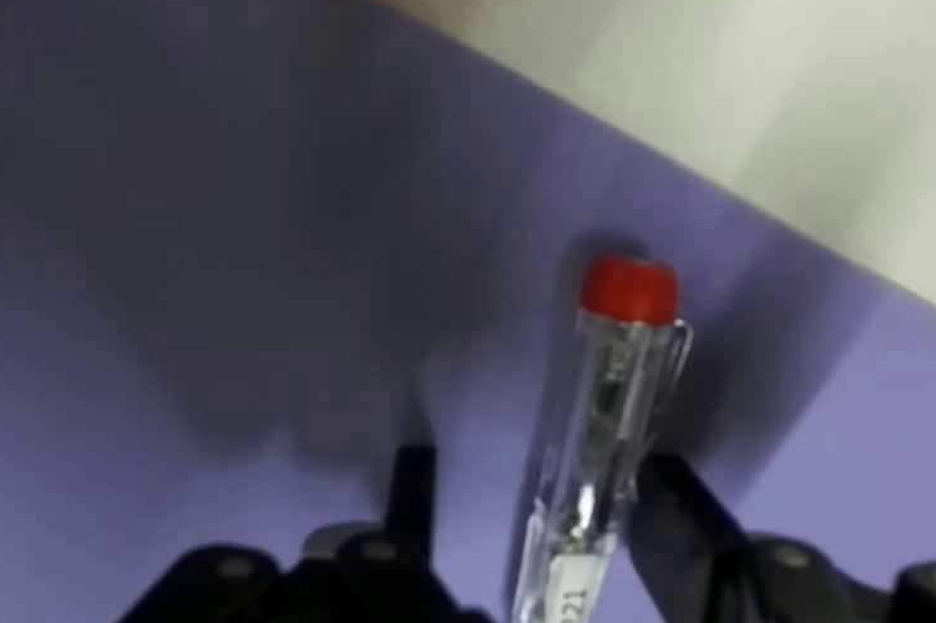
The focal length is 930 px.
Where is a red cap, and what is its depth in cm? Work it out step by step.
Position in the image: (631, 289)
Opposite edges: (585, 281), (676, 300)
Apparent size = sqrt((676 - 585)^2 + (300 - 281)^2) = 93 px
Real size ≈ 1.4 cm
Distance from the camera = focal length * real size / apparent size = 930 * 1.4 / 93 = 14.0 cm
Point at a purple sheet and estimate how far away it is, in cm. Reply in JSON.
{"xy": [253, 215], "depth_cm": 15.5}
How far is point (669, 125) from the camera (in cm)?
15.6
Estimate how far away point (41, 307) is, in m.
0.157
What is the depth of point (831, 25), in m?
0.153
